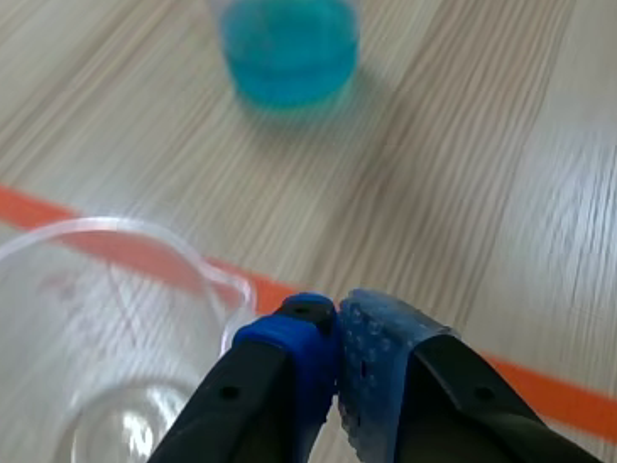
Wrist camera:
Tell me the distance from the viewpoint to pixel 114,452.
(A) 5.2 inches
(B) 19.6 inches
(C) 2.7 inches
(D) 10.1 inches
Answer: D
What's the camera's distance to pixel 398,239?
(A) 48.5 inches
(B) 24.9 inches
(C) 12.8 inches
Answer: C
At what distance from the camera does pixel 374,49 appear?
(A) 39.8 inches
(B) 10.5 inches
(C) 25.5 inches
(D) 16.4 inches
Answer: D
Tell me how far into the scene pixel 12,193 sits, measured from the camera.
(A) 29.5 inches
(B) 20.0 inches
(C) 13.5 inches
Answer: C
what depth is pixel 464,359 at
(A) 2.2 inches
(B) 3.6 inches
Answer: B
